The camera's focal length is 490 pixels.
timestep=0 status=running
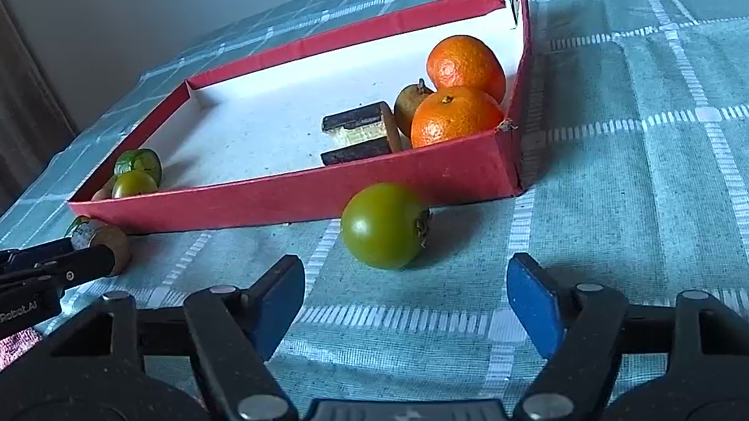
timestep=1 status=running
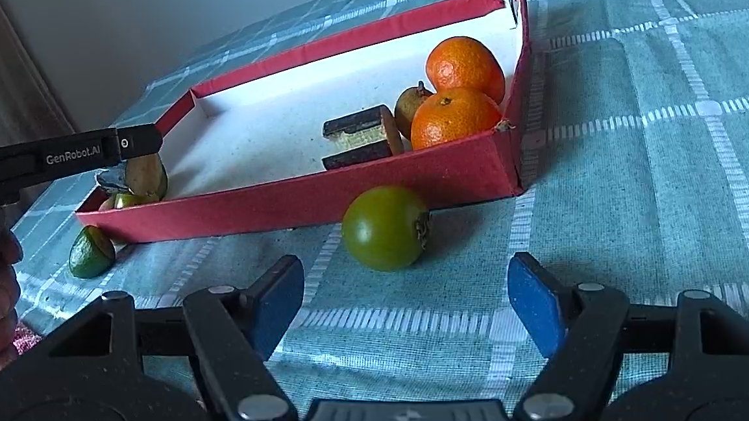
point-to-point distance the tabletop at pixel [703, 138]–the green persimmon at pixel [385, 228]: 141 millimeters
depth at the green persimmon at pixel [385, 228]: 178 millimeters
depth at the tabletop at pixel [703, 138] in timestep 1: 182 millimeters
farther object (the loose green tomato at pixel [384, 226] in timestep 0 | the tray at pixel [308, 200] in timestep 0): the tray
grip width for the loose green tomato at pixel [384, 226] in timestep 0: 33 millimeters
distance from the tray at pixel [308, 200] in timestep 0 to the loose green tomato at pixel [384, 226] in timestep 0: 62 millimeters
